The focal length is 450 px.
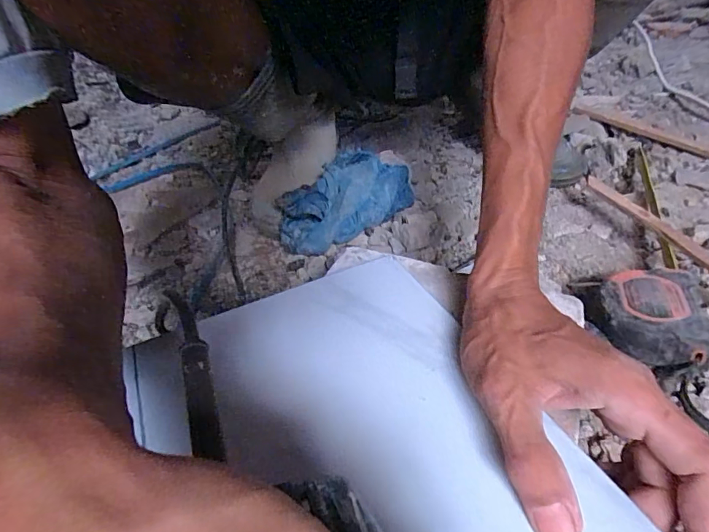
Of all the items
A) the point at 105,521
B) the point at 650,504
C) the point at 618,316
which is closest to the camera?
the point at 105,521

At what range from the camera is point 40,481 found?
0.100 meters

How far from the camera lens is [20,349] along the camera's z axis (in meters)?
0.148

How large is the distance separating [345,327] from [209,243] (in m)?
0.340

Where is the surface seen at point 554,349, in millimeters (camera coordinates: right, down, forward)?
(102, 42, 222)

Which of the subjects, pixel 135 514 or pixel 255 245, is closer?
pixel 135 514

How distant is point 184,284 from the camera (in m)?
0.524

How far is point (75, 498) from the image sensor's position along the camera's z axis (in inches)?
3.83

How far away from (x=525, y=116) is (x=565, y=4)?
0.274ft

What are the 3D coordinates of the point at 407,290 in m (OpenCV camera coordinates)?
(0.041, 0.019, 0.334)

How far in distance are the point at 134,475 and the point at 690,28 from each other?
1.446m

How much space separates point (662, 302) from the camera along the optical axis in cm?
34.8

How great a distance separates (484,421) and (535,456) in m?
0.044

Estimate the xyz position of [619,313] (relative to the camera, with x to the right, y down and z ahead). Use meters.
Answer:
(0.217, 0.039, 0.353)

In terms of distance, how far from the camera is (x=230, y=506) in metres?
0.101

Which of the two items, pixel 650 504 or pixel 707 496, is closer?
pixel 707 496

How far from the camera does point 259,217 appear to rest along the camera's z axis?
1.843 feet

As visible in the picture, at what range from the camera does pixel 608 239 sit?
490mm

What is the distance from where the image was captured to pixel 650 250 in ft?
1.528

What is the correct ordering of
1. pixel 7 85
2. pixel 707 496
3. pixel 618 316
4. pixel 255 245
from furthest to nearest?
pixel 255 245
pixel 618 316
pixel 7 85
pixel 707 496

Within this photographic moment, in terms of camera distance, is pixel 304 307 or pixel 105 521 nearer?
pixel 105 521

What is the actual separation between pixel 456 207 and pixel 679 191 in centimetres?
27.2

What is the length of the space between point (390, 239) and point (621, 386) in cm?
33.7
